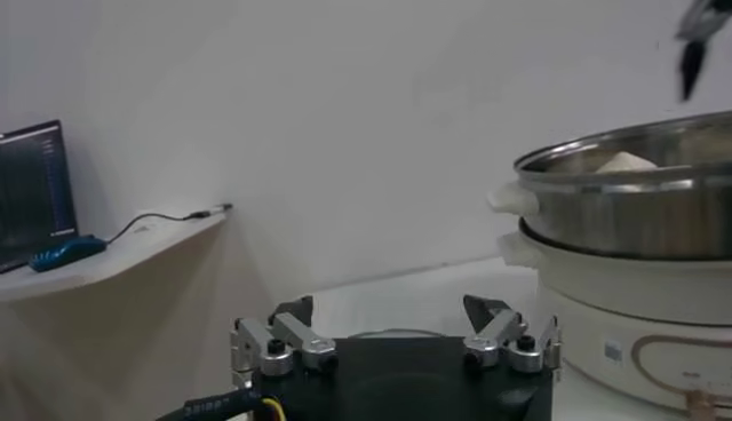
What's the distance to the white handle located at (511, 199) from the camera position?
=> 388 mm
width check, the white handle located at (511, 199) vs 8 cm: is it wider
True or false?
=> false
